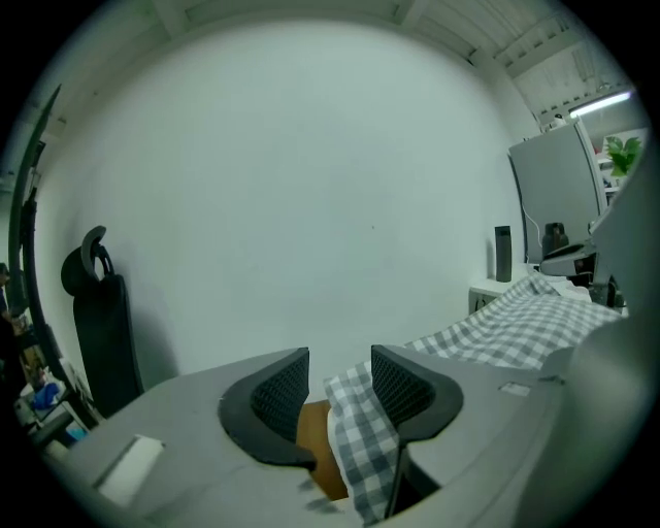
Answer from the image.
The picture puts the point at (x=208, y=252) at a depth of thirty-four centimetres.
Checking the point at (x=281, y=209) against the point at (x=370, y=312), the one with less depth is the point at (x=281, y=209).
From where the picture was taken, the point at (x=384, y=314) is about forty-three centimetres away.
